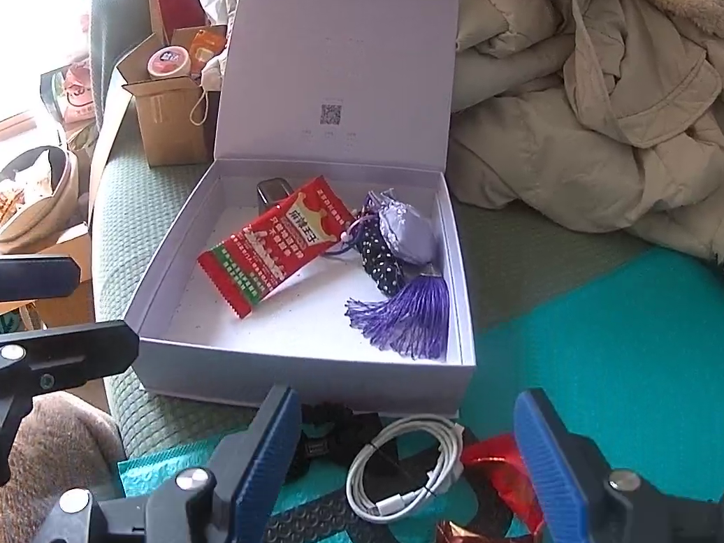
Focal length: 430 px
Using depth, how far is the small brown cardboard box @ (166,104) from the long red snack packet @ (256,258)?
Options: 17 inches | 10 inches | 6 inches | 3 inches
10 inches

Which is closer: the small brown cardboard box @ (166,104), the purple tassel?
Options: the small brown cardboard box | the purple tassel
the purple tassel

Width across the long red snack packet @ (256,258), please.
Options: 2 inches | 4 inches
2 inches

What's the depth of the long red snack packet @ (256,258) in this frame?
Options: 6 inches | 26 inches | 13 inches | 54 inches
13 inches

